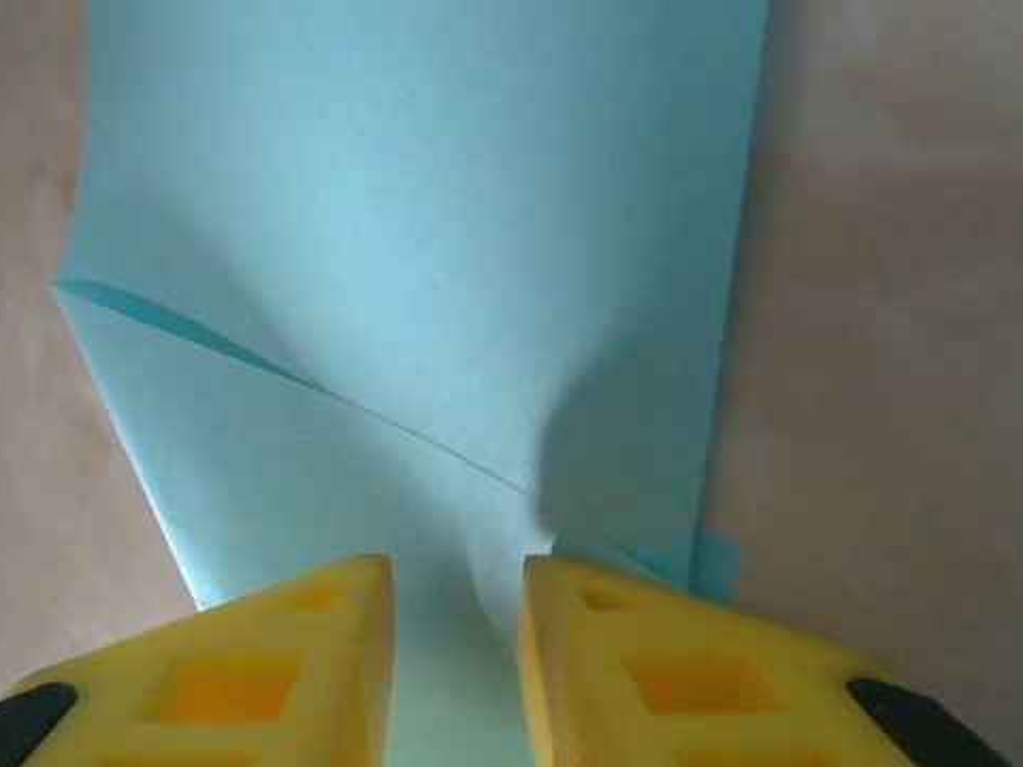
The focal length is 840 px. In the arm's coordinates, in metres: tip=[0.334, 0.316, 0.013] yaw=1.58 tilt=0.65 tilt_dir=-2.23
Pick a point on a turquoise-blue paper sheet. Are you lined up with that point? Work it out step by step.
Turquoise-blue paper sheet: pixel (427, 15)
Spot straight below the gripper: (491, 584)
Error right in the picture ≈ -0.006 m
Error up in the picture ≈ 0.065 m
Picture right, in the arm's axes = (cos(yaw), sin(yaw)) = (cos(1.58), sin(1.58)) = (-0.009, 1.000)
Picture up, in the arm's axes = (-sin(yaw), cos(yaw)) = (-1.000, -0.009)
Move = error right * picture right + error up * picture up = -0.006 * (-0.009, 1.000) + 0.065 * (-1.000, -0.009) = (-0.065, -0.007) m
New position = tip + move = (0.334, 0.316) + (-0.065, -0.007) = (0.269, 0.309) m
Length of the move = sqrt((-0.065)^2 + (-0.007)^2) = 0.065 m
Lined up (within 0.02 m)? 0.065 >= 0.02, so no
